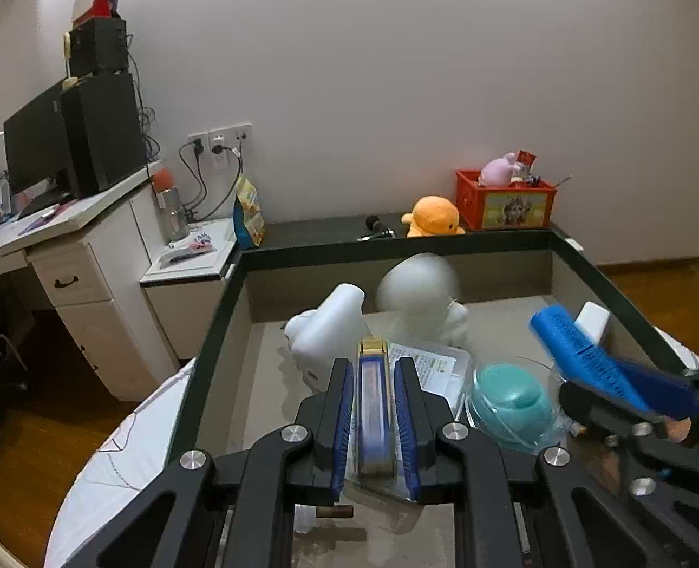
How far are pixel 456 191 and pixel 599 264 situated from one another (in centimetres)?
98.9

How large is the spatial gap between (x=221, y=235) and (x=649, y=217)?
2128 mm

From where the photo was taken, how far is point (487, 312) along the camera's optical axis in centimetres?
26.4

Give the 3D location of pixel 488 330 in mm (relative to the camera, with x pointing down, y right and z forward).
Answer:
(37, 109, 246)

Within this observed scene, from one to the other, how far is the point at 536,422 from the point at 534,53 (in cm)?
134.2

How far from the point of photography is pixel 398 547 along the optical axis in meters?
0.121

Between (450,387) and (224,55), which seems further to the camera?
(224,55)

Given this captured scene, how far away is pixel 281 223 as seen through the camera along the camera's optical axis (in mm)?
1239

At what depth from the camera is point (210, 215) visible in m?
1.193

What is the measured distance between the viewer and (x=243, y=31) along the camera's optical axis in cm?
84.2

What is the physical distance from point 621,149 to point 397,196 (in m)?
1.139

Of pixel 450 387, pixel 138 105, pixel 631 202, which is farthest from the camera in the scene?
pixel 631 202

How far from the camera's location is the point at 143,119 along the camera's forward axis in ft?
3.167

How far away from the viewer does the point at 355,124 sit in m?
1.060

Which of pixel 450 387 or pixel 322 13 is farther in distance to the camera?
pixel 322 13

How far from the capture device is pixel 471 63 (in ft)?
3.062

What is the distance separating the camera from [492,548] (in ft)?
0.136

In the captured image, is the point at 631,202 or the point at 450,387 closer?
the point at 450,387

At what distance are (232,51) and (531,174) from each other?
1216 millimetres

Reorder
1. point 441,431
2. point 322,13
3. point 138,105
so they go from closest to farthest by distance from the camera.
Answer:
point 441,431
point 322,13
point 138,105

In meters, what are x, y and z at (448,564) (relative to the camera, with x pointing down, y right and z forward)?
(0.132, 0.044, 0.110)

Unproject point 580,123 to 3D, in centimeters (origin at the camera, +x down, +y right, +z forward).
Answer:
(-68.3, 96.0, 103.4)

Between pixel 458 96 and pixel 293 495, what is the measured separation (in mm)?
1246
